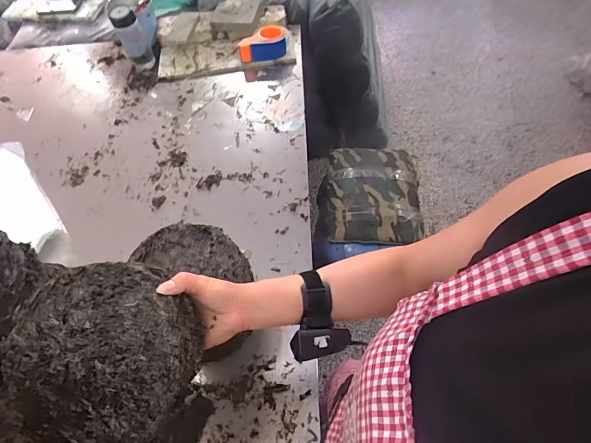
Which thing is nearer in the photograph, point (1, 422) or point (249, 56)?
point (1, 422)

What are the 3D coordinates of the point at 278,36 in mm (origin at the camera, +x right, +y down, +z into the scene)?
(-52, -575, 1162)

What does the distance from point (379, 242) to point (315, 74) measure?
773 mm

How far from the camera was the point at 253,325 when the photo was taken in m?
0.45

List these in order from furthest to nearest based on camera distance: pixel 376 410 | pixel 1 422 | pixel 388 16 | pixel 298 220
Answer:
pixel 388 16
pixel 298 220
pixel 1 422
pixel 376 410

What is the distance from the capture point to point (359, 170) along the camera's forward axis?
1132 millimetres

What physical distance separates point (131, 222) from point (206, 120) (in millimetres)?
362

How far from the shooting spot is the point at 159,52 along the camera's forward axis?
122.2 cm

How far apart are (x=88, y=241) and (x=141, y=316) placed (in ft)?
1.98

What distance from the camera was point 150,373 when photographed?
0.37 m

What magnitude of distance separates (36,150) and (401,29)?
6.710ft

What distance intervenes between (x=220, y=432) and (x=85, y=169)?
0.77 metres

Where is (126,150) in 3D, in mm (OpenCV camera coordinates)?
(-481, -201, 1042)

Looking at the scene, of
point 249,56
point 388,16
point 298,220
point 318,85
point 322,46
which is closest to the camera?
point 298,220

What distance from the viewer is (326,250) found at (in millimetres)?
1034

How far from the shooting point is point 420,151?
5.901 ft

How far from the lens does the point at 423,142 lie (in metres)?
1.83

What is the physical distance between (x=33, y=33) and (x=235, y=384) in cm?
149.9

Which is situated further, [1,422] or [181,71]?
[181,71]

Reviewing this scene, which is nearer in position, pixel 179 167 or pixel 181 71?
pixel 179 167

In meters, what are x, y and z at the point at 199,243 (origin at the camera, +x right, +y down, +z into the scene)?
(-0.162, 0.037, 0.620)

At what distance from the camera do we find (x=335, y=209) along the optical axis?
107.1cm

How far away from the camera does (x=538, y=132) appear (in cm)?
179.5
